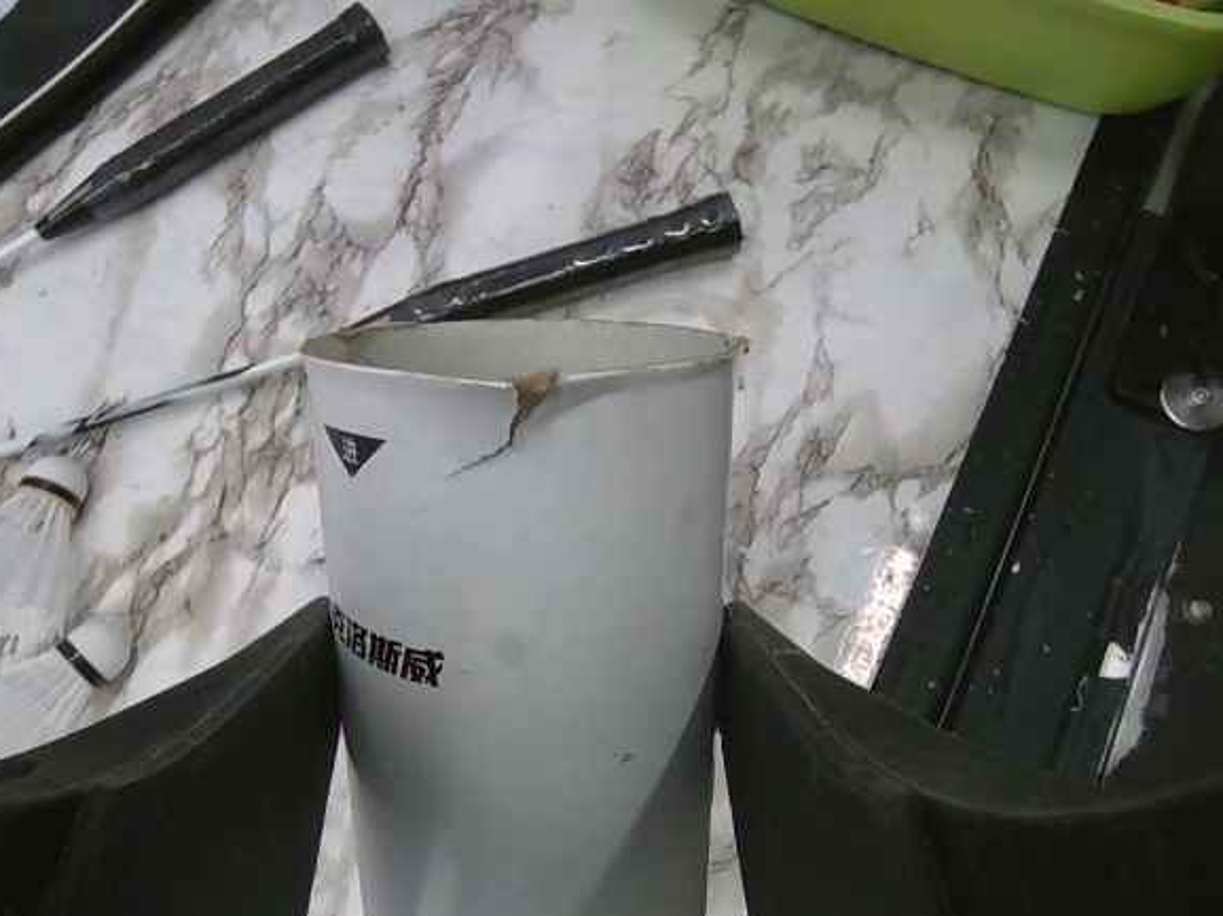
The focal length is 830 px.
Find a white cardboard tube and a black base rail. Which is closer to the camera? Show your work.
White cardboard tube: at (523, 487), depth ~ 10.0 cm
Black base rail: at (1135, 422), depth ~ 38.2 cm
Comparison: 10.0 < 38.2
Closer to the camera: white cardboard tube
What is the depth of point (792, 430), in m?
0.390
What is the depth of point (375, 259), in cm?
42.7
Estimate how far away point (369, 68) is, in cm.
46.3
